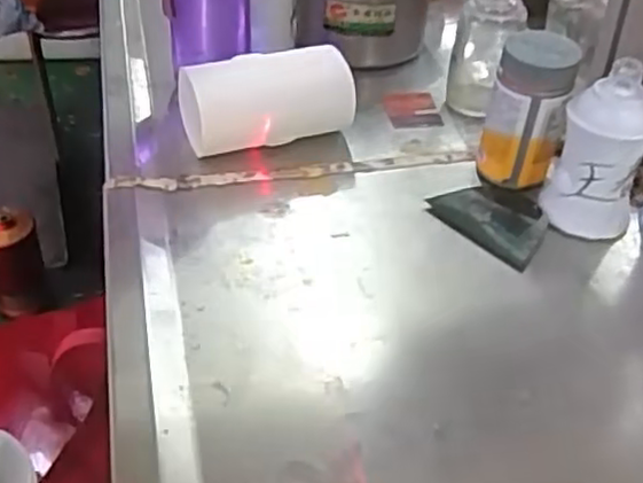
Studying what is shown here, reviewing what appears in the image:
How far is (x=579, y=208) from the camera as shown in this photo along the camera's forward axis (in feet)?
1.806

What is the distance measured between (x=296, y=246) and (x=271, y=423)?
0.458 feet

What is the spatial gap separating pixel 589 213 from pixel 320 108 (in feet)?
0.679

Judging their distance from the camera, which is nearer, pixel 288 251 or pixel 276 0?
pixel 288 251

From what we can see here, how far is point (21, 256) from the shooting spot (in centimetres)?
117.5

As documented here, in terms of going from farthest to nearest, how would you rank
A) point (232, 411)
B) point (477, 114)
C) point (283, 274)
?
point (477, 114) > point (283, 274) > point (232, 411)

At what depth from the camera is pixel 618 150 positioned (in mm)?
516

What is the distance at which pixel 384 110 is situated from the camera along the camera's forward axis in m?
0.676

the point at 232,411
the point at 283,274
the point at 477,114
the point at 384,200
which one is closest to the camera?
the point at 232,411

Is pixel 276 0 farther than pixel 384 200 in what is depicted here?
Yes

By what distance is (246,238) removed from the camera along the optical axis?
54.3cm

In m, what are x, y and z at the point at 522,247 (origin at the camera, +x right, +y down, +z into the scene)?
(0.132, 0.002, 0.538)

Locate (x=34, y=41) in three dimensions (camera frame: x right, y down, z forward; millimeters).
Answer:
(-583, -407, 1482)

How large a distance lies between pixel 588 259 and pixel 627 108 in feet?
0.380

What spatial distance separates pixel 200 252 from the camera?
1.729 feet

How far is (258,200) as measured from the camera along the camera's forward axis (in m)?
0.582

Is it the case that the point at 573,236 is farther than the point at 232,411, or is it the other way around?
the point at 573,236

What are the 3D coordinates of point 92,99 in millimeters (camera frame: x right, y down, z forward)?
(-574, -357, 1850)

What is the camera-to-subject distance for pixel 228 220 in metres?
0.558

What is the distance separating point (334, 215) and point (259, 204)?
0.188 ft

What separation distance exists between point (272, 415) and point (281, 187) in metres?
0.209

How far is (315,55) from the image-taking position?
61.6cm
